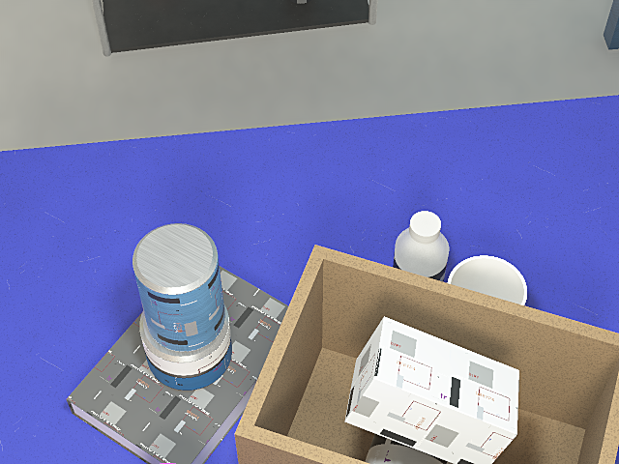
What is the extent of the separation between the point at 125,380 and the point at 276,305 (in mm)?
170

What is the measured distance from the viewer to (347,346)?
1.138 meters

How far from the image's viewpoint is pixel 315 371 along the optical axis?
114.3 centimetres

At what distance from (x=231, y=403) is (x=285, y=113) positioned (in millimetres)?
1370

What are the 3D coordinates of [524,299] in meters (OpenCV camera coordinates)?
(0.204, 0.064, 1.065)

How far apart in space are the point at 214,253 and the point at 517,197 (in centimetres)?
44.0

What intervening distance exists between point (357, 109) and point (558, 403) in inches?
54.74

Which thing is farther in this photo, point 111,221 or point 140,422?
point 111,221

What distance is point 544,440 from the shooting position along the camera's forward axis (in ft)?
3.608

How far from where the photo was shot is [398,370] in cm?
90.5

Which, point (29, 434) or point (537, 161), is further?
point (537, 161)

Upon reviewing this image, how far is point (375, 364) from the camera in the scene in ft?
2.961

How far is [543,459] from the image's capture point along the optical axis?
1088mm

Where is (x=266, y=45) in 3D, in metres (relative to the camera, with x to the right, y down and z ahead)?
(-0.096, -0.416, 2.507)

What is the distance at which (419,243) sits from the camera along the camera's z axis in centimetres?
109.1

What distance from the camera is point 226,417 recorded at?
108.2 cm

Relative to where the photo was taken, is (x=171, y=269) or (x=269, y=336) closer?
(x=171, y=269)
